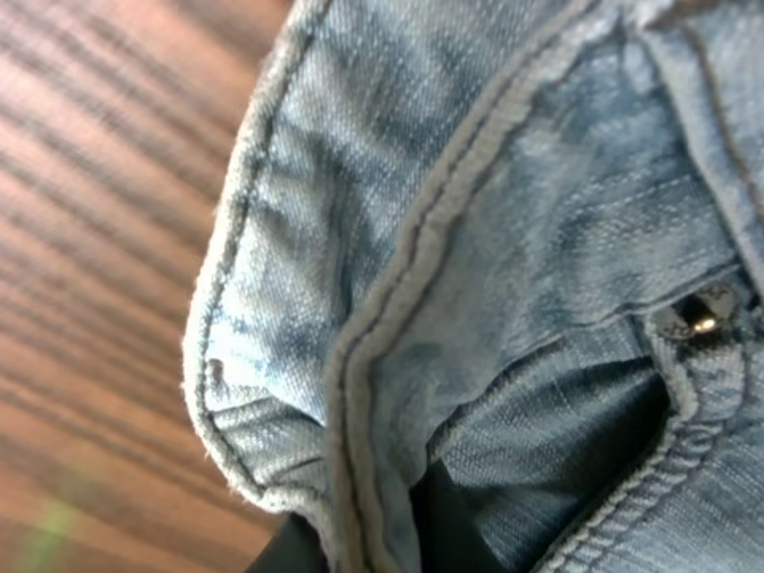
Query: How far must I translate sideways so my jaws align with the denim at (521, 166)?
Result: Right 1.9 centimetres.
